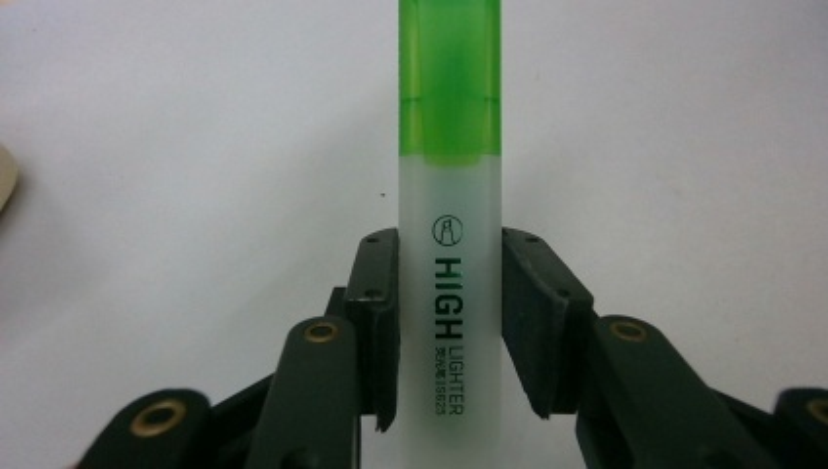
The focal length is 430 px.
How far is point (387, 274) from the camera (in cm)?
8.1
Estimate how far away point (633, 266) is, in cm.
15.8
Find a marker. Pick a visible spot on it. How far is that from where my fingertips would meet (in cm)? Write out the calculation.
Where the fingertips would meet: at (450, 263), depth: about 11.4 cm
Marker: at (450, 28), depth: about 8.5 cm
Ahead = object depth - fingertip depth = 8.5 - 11.4 = -2.9 cm
Right of the fingertips: about -0.2 cm
Down from the fingertips: about -4.9 cm
Distance = sqrt(ahead^2 + right^2 + down^2) = sqrt((-2.9)^2 + (-0.2)^2 + (-4.9)^2) = 5.7 cm
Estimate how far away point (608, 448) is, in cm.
6.3
